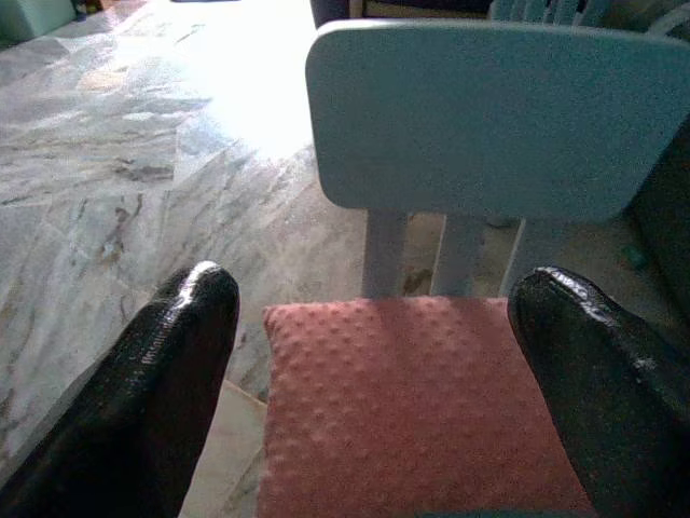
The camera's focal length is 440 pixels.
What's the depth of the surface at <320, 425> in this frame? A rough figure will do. Looks like 45 cm.
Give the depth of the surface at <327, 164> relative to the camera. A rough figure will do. It's roughly 47 cm from the lens.
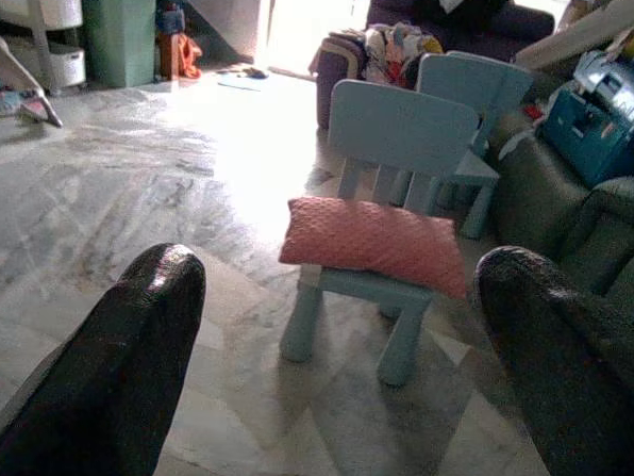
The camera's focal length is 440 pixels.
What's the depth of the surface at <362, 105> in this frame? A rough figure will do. Looks like 112 cm.
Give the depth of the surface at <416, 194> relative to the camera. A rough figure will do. It's roughly 120 cm from the lens.
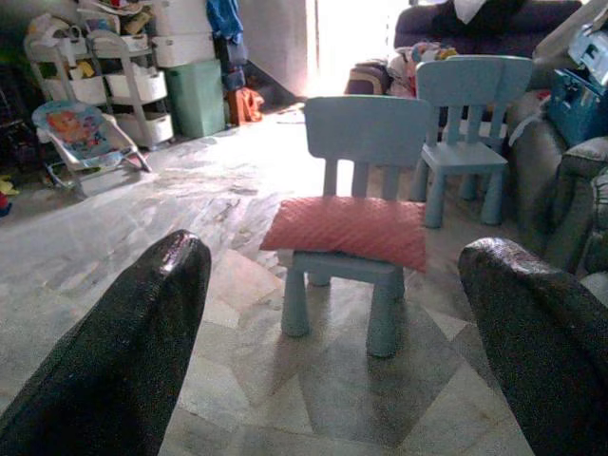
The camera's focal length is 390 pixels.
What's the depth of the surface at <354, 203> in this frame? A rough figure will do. Looks like 115 cm.
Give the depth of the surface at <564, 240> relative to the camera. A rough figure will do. It's roughly 107 cm from the lens.
